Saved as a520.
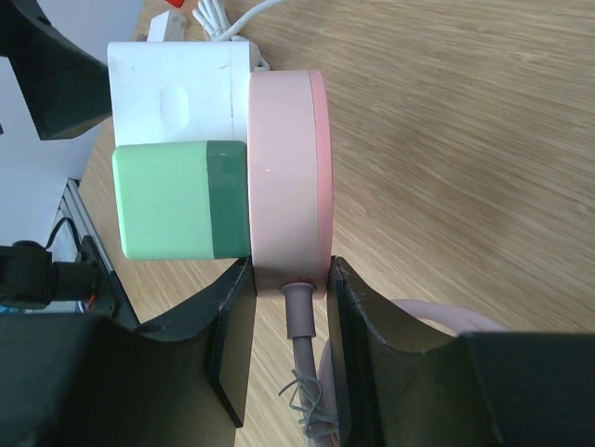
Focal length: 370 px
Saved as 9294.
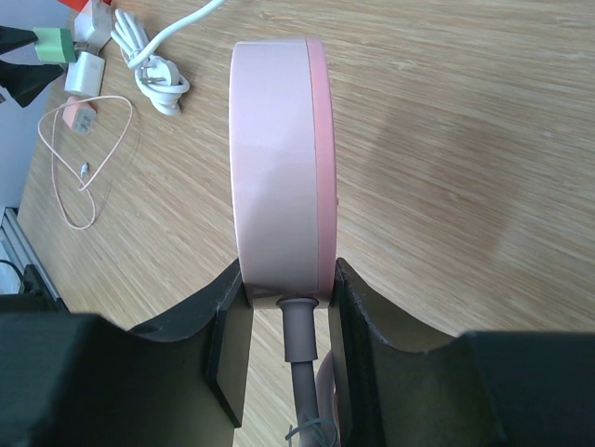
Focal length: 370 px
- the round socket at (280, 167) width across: 2.8cm
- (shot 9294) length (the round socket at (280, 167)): 7.7cm
